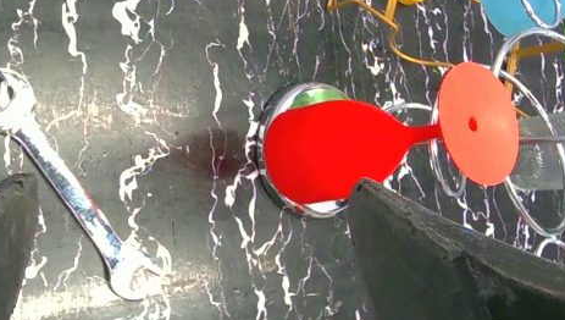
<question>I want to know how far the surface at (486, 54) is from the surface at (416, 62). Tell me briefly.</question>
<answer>That's roughly 160 mm.</answer>
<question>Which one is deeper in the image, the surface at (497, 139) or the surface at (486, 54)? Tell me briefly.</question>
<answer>The surface at (486, 54).</answer>
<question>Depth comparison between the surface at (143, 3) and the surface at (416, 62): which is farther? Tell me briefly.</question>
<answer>It would be the surface at (416, 62).</answer>
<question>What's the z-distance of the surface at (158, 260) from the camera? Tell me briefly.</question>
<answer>It's about 464 mm away.</answer>
